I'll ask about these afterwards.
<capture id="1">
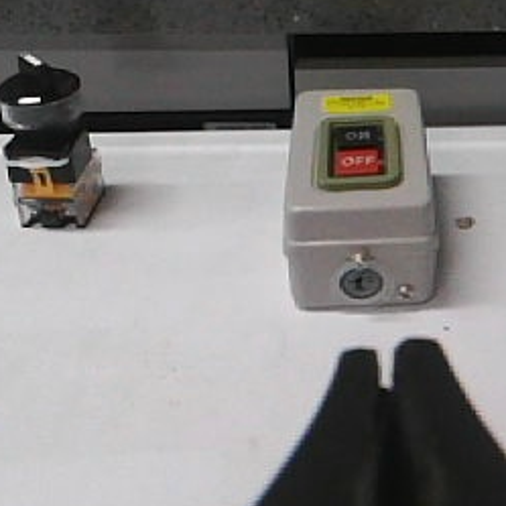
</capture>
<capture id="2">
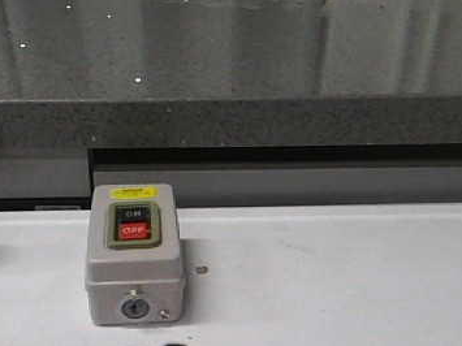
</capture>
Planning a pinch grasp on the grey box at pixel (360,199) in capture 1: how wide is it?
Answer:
Around 57 mm, I'd say.
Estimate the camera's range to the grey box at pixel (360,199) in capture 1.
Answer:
375 mm, roughly.
